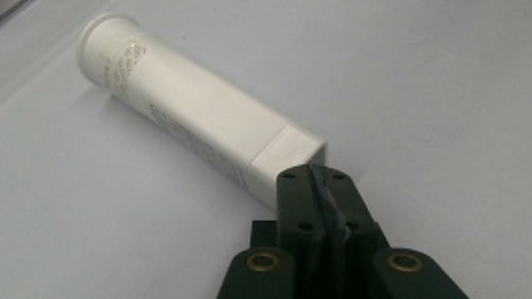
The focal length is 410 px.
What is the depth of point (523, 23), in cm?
14.9
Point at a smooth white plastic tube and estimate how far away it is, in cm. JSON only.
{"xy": [252, 144], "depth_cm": 11.2}
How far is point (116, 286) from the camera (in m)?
0.119
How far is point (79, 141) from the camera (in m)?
0.146
